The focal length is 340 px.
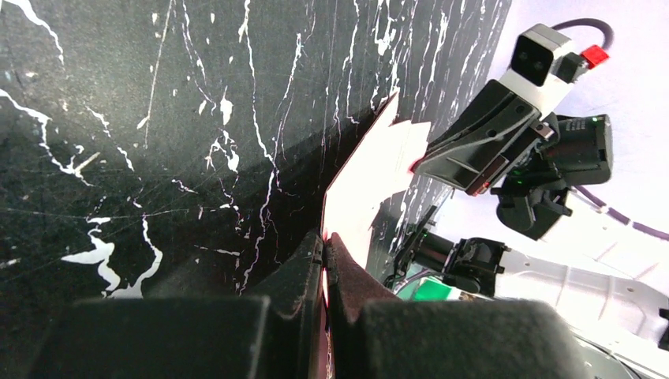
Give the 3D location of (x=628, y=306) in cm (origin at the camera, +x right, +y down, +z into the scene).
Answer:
(38.3, 14.5, 43.0)

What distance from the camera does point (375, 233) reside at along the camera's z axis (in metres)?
0.366

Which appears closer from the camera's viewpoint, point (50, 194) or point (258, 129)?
point (50, 194)

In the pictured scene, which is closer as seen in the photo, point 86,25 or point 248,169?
point 86,25

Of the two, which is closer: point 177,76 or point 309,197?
point 177,76

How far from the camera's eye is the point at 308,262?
0.324ft

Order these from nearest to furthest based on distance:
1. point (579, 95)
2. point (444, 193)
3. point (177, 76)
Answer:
point (177, 76), point (579, 95), point (444, 193)

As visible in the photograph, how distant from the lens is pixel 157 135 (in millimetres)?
103

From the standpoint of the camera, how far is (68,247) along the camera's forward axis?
9.2cm

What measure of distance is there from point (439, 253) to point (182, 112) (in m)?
0.543

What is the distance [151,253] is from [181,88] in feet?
0.188

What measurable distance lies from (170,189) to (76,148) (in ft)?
0.108

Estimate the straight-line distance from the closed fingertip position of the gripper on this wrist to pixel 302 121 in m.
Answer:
0.057

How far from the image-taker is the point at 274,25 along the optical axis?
12.9cm

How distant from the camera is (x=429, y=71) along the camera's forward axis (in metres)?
0.323

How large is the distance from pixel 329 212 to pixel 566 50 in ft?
0.926

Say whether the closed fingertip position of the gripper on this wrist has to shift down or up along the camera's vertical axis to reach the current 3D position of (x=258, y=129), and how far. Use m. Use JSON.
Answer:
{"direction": "up", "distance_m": 0.044}

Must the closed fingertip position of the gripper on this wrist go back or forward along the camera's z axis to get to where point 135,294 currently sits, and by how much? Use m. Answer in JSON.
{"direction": "back", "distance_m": 0.031}

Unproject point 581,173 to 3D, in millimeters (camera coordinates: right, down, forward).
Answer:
(275, -21, 366)

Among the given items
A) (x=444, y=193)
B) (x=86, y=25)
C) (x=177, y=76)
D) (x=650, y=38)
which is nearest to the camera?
(x=86, y=25)

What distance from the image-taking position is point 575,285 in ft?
1.535

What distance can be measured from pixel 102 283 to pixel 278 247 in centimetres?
9.9

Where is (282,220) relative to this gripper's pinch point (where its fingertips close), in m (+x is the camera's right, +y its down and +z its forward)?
(-0.023, -0.002, 0.038)

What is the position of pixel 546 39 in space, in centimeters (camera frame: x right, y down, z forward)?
(19.4, -13.7, 30.0)

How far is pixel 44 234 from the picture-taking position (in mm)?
86

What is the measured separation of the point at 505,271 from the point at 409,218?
172mm

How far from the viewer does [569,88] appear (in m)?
0.318
